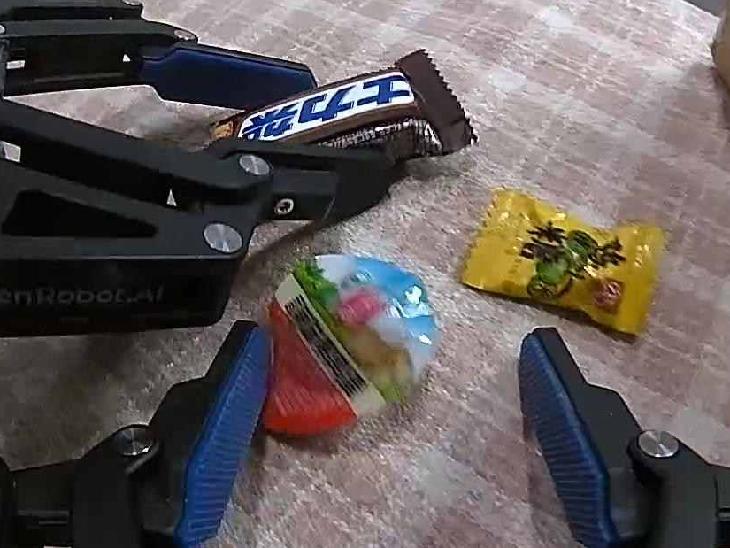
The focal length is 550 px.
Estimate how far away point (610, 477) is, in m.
0.070
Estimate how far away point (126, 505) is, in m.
0.060
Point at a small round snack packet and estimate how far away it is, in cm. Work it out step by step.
Location: (353, 331)
Edge pixels: (347, 423), (356, 256)
Apparent size = √((356 - 347)² + (423 - 256)²) = 167 px
Physical size ≈ 3.7 cm
Depth = focal length · physical size / apparent size = 550 · 3.7 / 167 = 12.2 cm
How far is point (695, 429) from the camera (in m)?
0.106
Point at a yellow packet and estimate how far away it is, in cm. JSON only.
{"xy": [530, 250], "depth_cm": 13.2}
